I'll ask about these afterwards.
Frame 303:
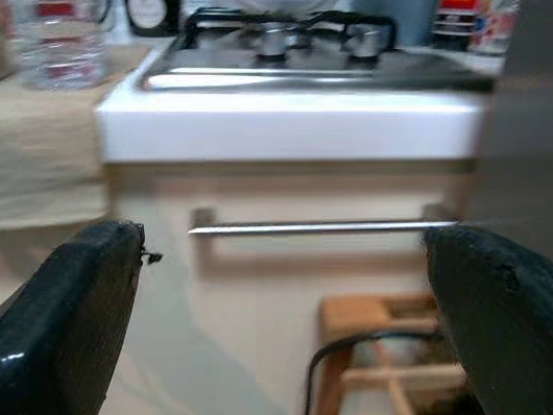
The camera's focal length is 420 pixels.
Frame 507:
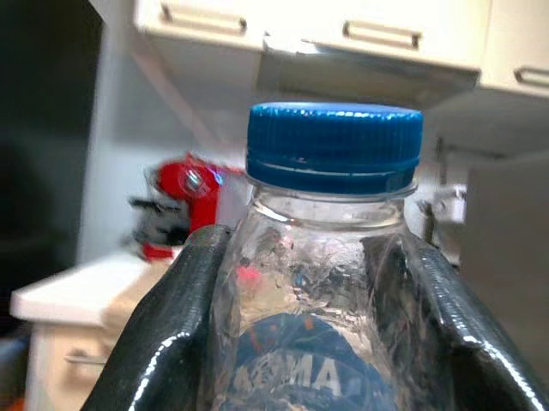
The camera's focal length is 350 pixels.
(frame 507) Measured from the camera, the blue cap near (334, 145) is 6.0 centimeters away.
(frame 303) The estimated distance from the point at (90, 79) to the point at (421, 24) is 52.0 centimeters.
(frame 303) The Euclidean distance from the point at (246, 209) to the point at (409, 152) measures 12.4 centimeters.
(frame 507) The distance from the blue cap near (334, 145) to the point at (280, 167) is 1.1 centimeters.
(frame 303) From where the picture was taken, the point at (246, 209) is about 31.8 centimeters away.
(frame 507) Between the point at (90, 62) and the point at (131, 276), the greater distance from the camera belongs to the point at (90, 62).
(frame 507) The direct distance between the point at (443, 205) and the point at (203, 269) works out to 121.7 centimeters.
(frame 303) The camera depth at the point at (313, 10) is 55.5 centimeters.
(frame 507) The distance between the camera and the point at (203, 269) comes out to 7.0 centimeters.
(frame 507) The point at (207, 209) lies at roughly 89.8 centimeters from the camera.
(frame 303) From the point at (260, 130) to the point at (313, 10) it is 35.2 centimeters.
